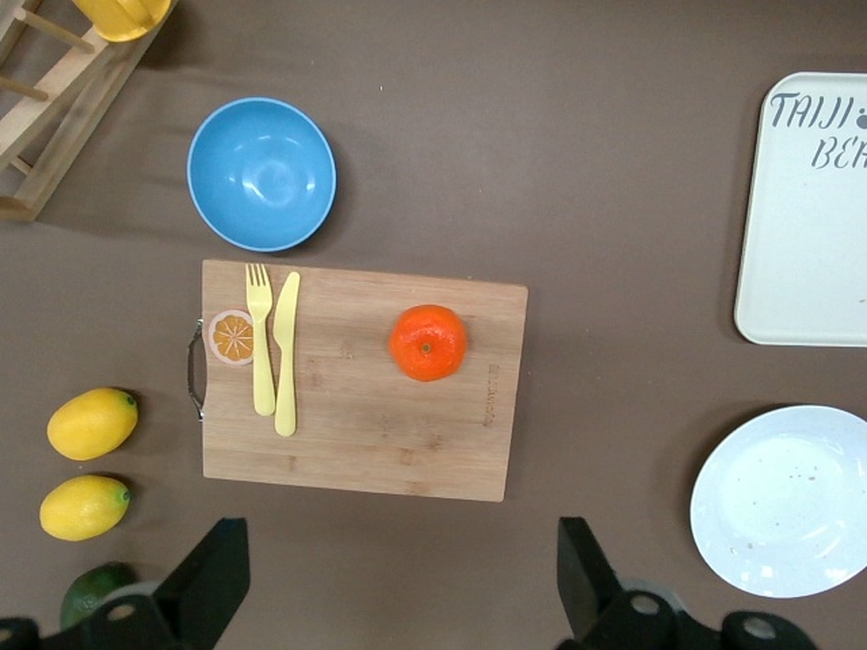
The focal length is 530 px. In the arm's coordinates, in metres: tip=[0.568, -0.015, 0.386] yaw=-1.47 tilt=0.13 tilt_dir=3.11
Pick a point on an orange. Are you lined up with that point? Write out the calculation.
Orange: pixel (428, 335)
Spot straight below the gripper: (432, 321)
Gap right in the image ≈ -0.003 m
Gap up in the image ≈ -0.012 m
Image right, in the arm's axes = (cos(yaw), sin(yaw)) = (cos(-1.47), sin(-1.47)) = (0.101, -0.995)
Image up, in the arm's axes = (-sin(yaw), cos(yaw)) = (0.995, 0.101)
Move = gap right × image right + gap up × image up = -0.003 × (0.101, -0.995) + (-0.012) × (0.995, 0.101) = (-0.012, 0.002) m
Goal = tip + move = (0.568, -0.015) + (-0.012, 0.002) = (0.556, -0.013) m
Length of the move = √((-0.012)² + 0.002²) = 0.012 m
Lined up (within 0.02 m)? 0.012 < 0.02, so yes
